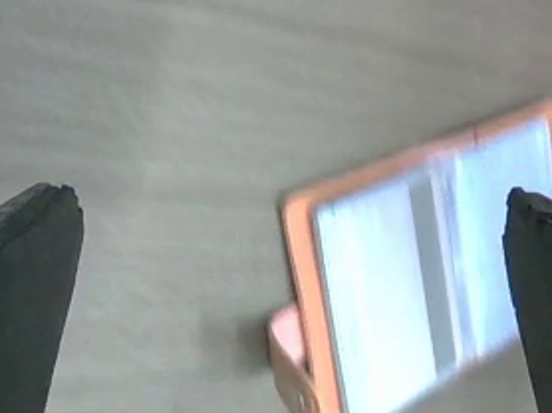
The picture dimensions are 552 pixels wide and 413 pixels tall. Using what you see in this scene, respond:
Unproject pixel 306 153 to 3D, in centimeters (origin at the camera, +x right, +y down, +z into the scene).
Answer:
(1.2, -2.0, 29.2)

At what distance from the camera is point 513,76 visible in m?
0.351

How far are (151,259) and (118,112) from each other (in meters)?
0.051

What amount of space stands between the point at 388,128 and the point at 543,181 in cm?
9.7

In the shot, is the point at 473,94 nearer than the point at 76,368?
No

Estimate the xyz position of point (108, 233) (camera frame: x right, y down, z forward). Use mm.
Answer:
(-53, 8, 254)

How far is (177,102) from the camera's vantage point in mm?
259

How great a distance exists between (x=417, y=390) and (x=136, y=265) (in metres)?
0.139

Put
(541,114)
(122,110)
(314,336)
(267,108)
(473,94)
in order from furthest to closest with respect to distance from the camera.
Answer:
(541,114), (473,94), (314,336), (267,108), (122,110)

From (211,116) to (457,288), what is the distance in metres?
0.140

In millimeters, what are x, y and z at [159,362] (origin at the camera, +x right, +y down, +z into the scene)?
(-39, 52, 274)

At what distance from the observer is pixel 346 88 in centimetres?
29.7

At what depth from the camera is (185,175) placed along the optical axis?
266mm

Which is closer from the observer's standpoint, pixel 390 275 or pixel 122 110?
pixel 122 110

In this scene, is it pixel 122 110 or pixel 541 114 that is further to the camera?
pixel 541 114

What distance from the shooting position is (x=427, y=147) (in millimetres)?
327

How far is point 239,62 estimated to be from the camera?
269mm

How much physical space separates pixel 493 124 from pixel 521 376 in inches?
5.08

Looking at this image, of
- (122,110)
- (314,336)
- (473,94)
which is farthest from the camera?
(473,94)

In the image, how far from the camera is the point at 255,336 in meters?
0.295

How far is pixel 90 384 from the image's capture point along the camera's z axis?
0.855ft

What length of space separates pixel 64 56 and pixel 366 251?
0.137 m

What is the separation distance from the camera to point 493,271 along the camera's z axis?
1.158 feet
